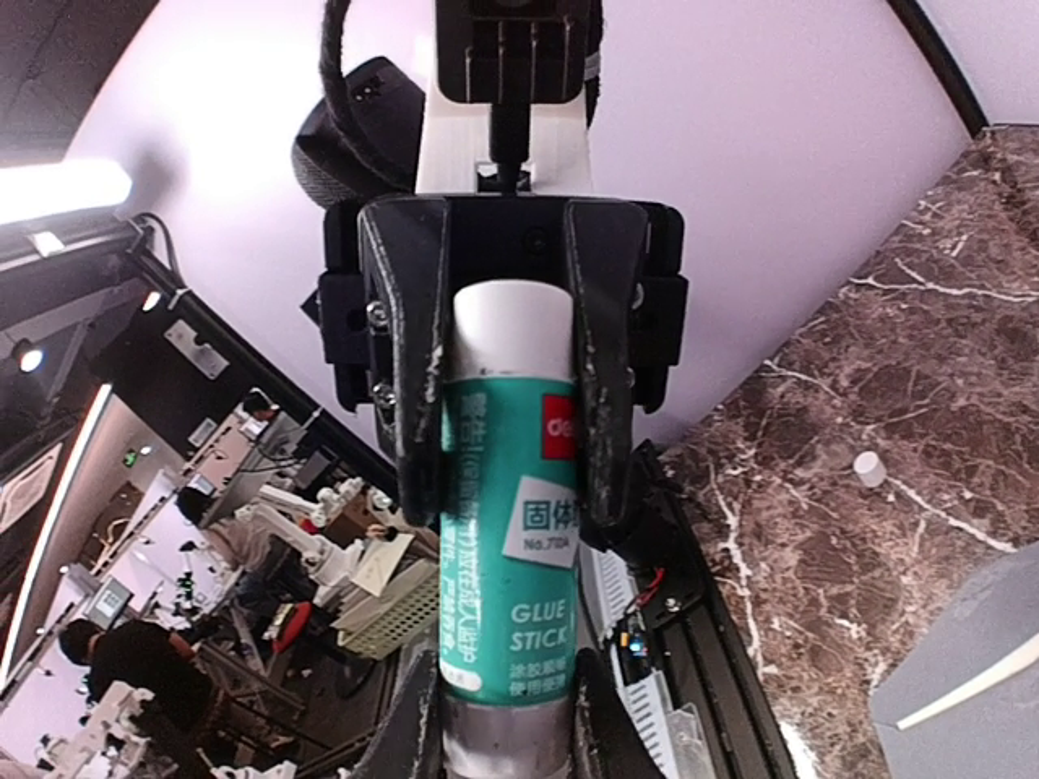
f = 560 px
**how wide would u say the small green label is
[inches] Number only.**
0.8

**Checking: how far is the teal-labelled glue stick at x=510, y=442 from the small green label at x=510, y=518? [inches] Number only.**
0.5

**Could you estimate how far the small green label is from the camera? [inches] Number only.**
3.2

